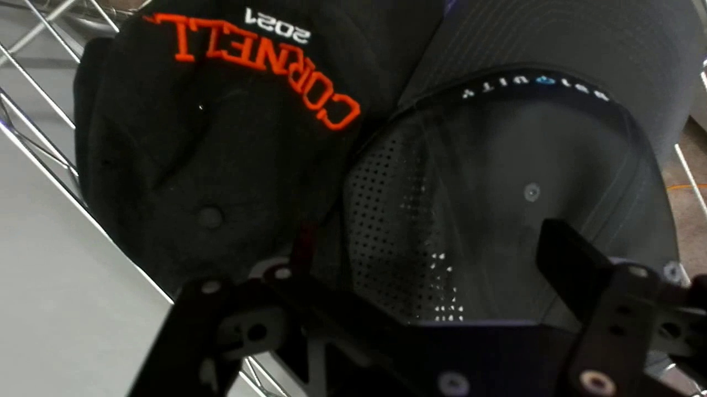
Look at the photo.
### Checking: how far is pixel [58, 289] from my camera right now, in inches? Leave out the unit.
21.7

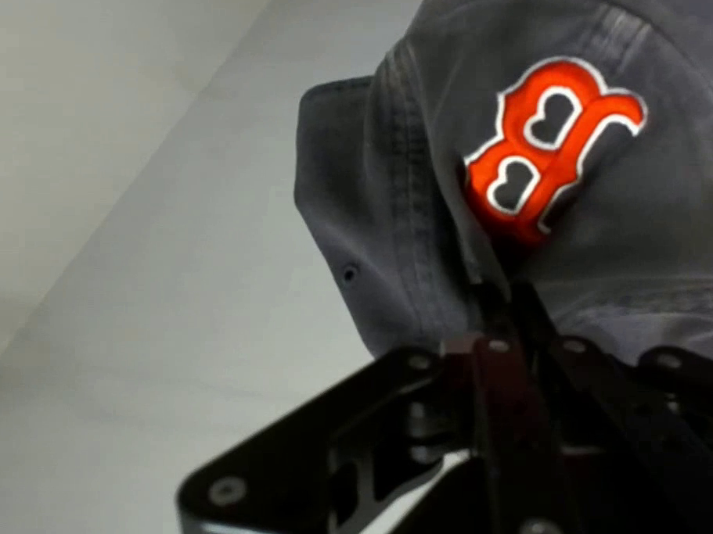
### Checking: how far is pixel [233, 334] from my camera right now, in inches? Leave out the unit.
32.5

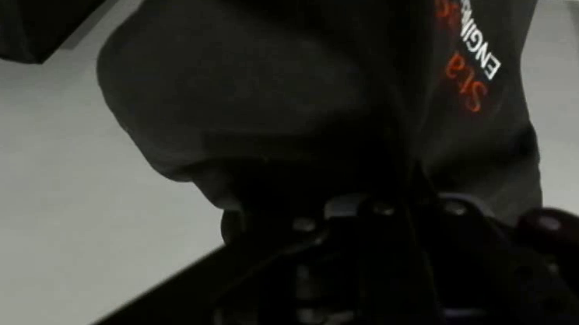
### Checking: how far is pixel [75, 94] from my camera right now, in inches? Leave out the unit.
39.7

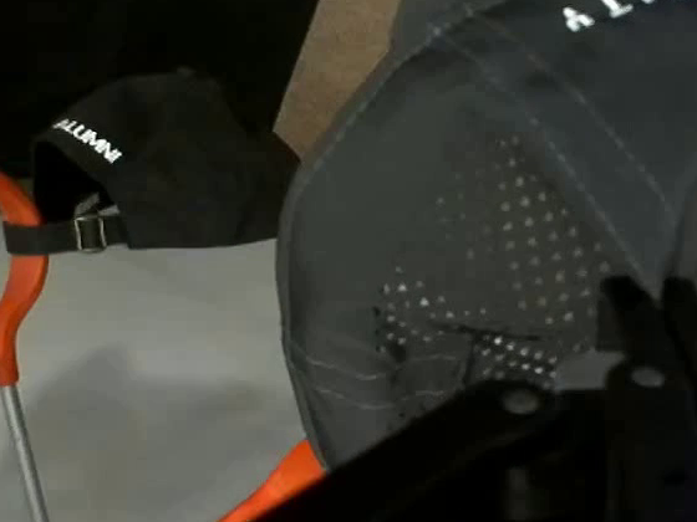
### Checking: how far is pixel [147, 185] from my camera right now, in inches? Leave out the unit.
22.2

